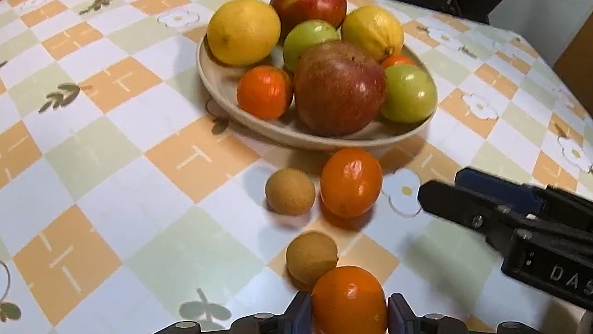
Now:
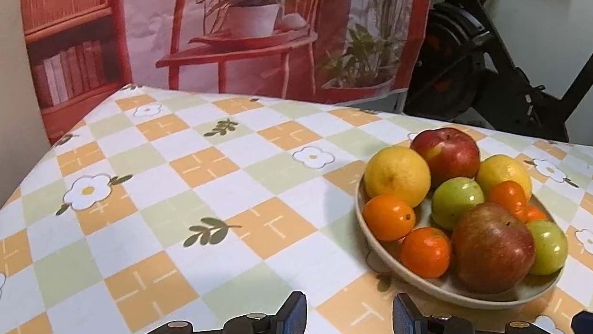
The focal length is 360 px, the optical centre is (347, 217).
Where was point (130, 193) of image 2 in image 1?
[2, 77]
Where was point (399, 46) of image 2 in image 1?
out of view
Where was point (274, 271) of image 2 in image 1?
[112, 122]
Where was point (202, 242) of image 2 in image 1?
[54, 106]
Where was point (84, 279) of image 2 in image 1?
out of view
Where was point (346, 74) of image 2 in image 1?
out of view
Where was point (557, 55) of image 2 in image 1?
out of view
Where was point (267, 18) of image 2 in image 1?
out of view
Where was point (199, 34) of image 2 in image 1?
out of view
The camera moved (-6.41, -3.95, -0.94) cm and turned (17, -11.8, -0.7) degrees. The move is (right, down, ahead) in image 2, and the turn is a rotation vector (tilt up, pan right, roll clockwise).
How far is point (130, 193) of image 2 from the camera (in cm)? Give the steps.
In image 1: (2, 77)
Lens distortion: too large to triangulate
Estimated depth ≈ 28.8 cm
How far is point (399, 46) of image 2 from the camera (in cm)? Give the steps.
In image 1: out of view, so can't triangulate
Estimated depth ≈ 116.0 cm
